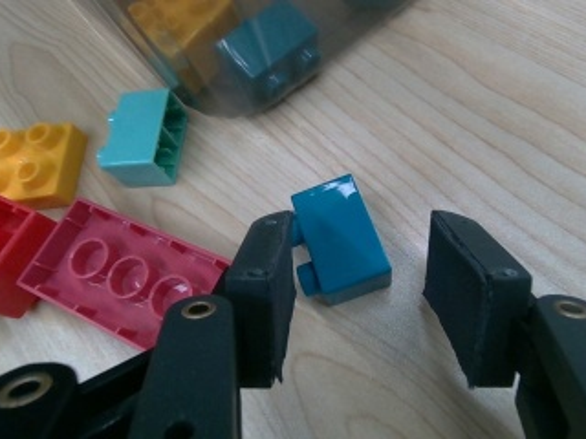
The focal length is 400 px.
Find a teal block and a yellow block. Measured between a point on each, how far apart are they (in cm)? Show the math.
Teal block: at (138, 138), depth ≈ 13.4 cm
Yellow block: at (33, 165), depth ≈ 14.0 cm
Gap across the image ≈ 4.1 cm
Depth gap = 14.0 - 13.4 = 0.6 cm
Distance = √(gap across the image² + depth gap²) = √(4.1² + 0.6²) = 4.1 cm
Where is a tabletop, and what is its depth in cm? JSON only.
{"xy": [537, 117], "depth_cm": 13.3}
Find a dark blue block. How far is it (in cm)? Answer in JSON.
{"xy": [339, 240], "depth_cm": 10.9}
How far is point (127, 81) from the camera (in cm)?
16.7
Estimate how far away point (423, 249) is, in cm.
12.0
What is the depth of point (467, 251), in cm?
7.6
